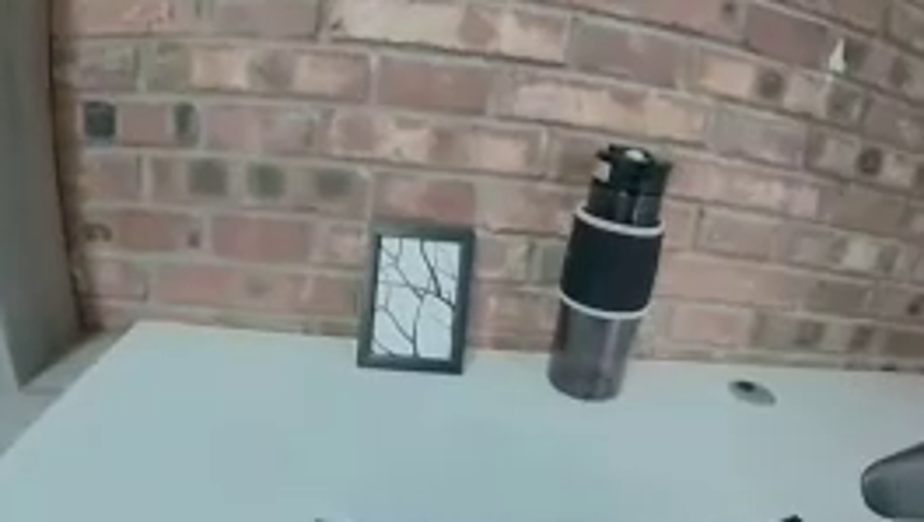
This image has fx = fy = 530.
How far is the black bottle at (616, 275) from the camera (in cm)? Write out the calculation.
True size: about 8.8 cm
Edge pixels: (561, 264), (653, 283)
Size in the image = sqrt((653 - 561)^2 + (283 - 264)^2) = 94 px
Depth = focal length * true size / size in the image = 530 * 8.8 / 94 = 49.6 cm
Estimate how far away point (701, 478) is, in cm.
44.9
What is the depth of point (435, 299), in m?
0.539
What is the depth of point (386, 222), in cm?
53.1
